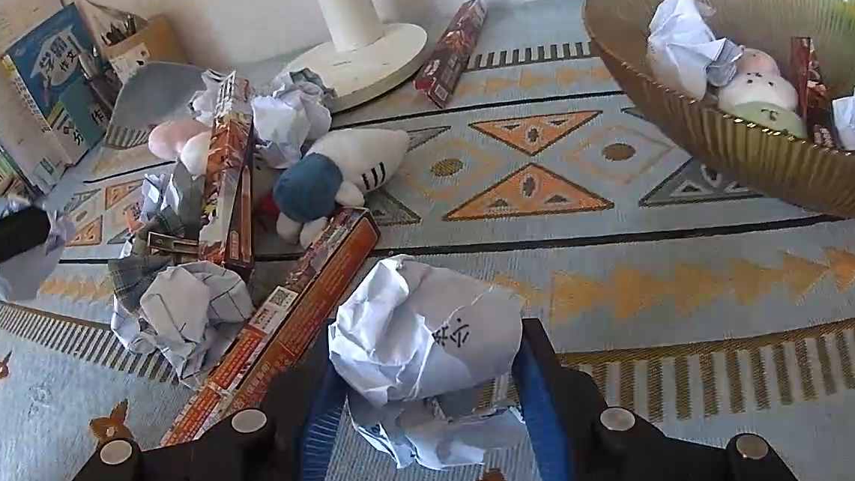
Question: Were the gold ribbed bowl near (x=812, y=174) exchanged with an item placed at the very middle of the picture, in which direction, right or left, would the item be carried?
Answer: right

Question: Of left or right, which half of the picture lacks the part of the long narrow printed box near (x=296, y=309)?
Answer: right

